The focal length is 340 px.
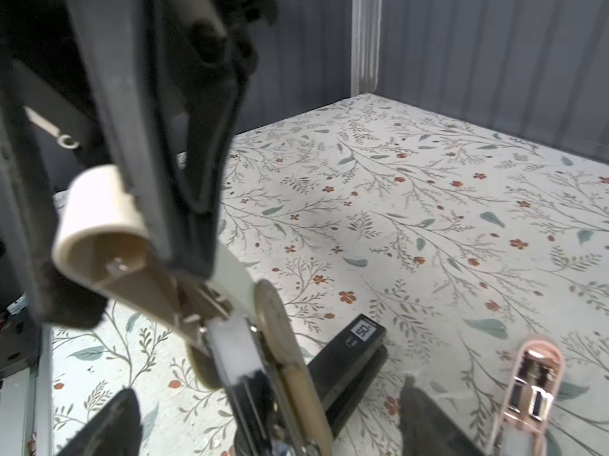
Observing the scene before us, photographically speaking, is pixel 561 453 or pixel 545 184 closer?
pixel 561 453

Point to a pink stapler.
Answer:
(534, 390)

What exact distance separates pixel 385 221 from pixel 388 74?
0.53 meters

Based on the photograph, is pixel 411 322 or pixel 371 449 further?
pixel 411 322

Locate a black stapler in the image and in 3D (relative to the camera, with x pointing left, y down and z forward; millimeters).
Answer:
(351, 364), at (-30, 88, 246)

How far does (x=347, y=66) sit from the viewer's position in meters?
0.85

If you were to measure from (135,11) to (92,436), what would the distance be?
0.270 feet

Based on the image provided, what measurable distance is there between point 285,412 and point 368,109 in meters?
0.73

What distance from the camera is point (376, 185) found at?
0.51m

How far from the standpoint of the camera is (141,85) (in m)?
0.06

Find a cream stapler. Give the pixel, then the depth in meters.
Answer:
(276,337), 0.107 meters

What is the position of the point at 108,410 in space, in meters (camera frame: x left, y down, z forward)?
(0.047, 0.041, 0.080)

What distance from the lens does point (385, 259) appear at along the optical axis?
15.43 inches

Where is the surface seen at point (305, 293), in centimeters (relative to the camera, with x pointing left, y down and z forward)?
(0.2, 6.2, 35.8)

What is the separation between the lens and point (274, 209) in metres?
0.48

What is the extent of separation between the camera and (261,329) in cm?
10.4

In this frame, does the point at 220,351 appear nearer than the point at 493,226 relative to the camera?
Yes

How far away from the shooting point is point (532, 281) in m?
0.36

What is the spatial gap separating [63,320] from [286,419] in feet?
0.24

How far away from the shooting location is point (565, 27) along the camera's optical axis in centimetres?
53.3
